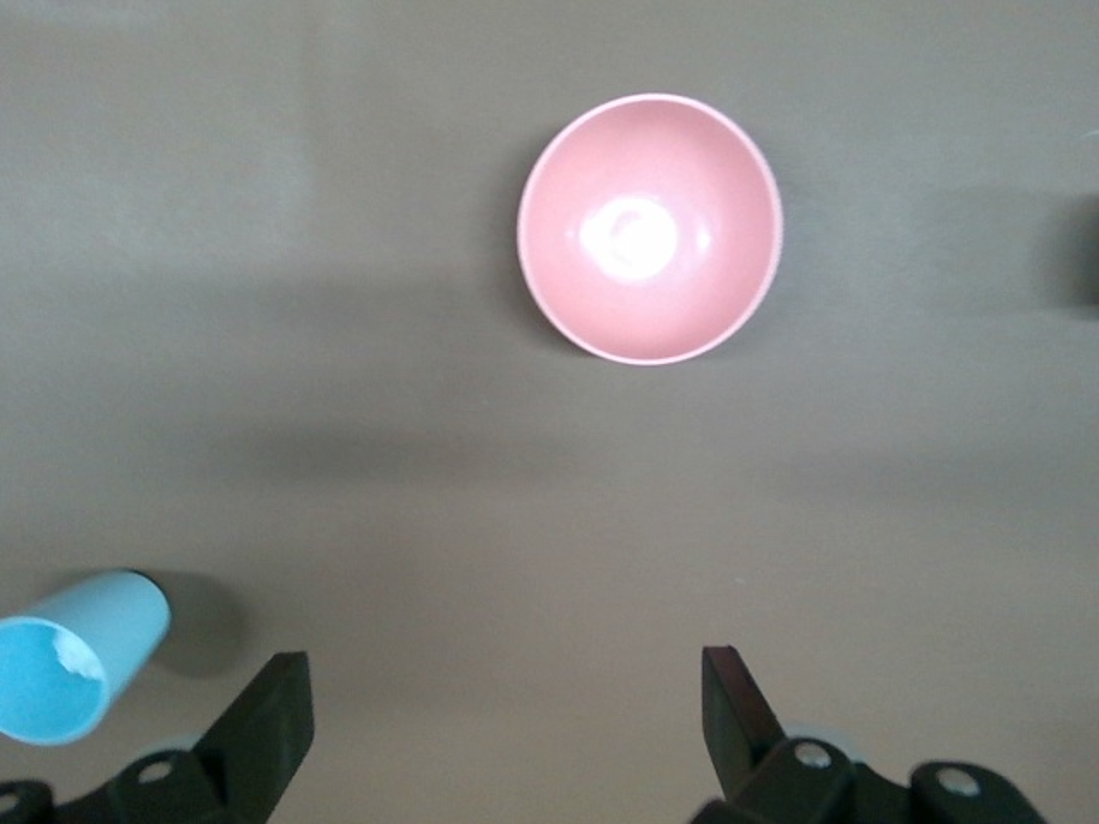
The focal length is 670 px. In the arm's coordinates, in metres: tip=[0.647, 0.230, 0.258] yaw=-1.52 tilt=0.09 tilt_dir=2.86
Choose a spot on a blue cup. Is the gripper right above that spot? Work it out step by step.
Blue cup: pixel (62, 678)
Spot straight below the gripper: (544, 427)
Gap right in the picture ≈ -0.293 m
Gap up in the picture ≈ -0.143 m
Picture right, in the arm's axes = (cos(yaw), sin(yaw)) = (cos(-1.52), sin(-1.52)) = (0.051, -0.999)
Picture up, in the arm's axes = (-sin(yaw), cos(yaw)) = (0.999, 0.051)
Move = gap right × picture right + gap up × picture up = -0.293 × (0.051, -0.999) + (-0.143) × (0.999, 0.051) = (-0.158, 0.285) m
New position = tip + move = (0.647, 0.230) + (-0.158, 0.285) = (0.489, 0.515) m
Length of the move = √((-0.158)² + 0.285²) = 0.326 m
Lined up (within 0.02 m)? 0.326 ≥ 0.02, so no
